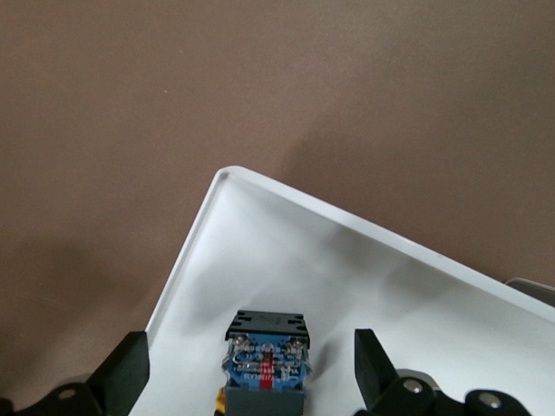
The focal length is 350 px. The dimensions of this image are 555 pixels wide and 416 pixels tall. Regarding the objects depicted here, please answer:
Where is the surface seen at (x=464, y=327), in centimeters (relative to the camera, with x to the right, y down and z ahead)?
(9.9, 6.3, 18.4)

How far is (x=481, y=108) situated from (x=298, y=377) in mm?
215

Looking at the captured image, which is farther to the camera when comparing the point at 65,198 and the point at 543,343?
the point at 65,198

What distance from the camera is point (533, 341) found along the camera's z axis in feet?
0.587

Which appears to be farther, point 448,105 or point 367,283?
point 448,105

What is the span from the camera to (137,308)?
25.0 cm

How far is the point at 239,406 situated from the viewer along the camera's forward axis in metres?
0.145

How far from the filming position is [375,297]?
191 millimetres

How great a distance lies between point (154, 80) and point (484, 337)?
255 mm

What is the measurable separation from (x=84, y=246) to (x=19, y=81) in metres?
0.123

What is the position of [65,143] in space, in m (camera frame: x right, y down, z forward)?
(-0.148, -0.045, 0.243)

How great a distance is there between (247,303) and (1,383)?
0.687 feet

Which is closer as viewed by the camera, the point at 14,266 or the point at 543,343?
the point at 543,343

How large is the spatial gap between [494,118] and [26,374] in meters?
0.382

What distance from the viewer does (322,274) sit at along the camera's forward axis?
19.3 centimetres

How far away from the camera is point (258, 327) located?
0.156 meters

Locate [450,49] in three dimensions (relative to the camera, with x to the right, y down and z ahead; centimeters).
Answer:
(11.8, -10.8, 23.9)

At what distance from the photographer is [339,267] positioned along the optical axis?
192mm

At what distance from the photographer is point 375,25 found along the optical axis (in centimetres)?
23.8

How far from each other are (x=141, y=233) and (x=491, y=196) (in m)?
0.247

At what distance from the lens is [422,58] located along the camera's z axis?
23.9 cm
